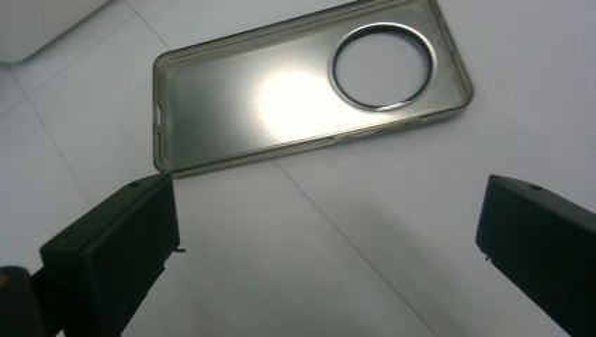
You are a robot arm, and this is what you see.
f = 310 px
From the phone case located at (302, 91), how far is the spot at (509, 169)?
Looks like 11.0 centimeters.
What is the distance between the camera and the spot at (384, 32)?
Close to 17.6 centimeters.
how far away is the phone case located at (302, 91) from the camera in this shot
About 17.1 centimeters.
How far is the spot at (561, 94) from me, looking through this camera?
I'd say 15.1 centimeters.
how far away is the spot at (509, 169) from the camera in this shot
14.4 centimeters.
